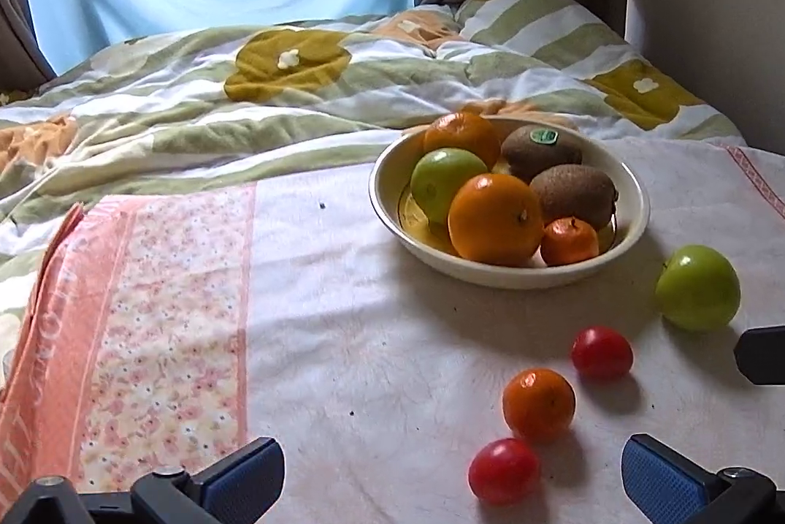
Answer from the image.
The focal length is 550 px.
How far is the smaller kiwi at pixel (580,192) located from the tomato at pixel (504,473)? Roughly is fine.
0.20 m
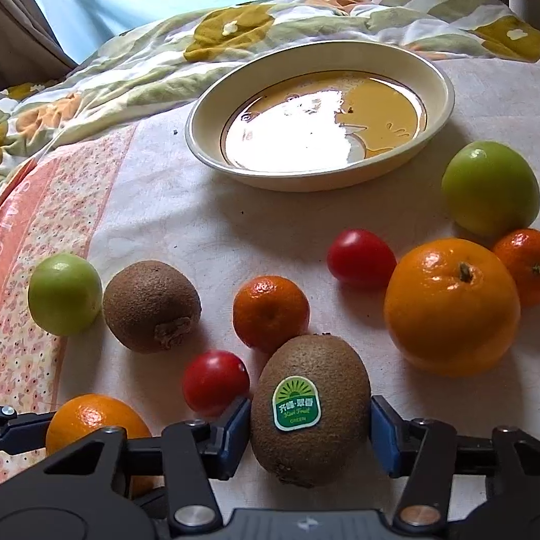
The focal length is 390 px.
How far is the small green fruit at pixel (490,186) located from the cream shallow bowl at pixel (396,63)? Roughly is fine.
0.18 m
